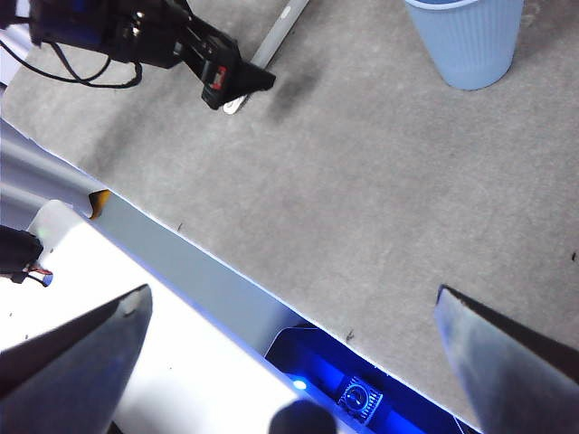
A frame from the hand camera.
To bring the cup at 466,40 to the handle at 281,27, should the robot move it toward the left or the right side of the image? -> Left
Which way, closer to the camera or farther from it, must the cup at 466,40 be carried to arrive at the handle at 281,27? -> Farther
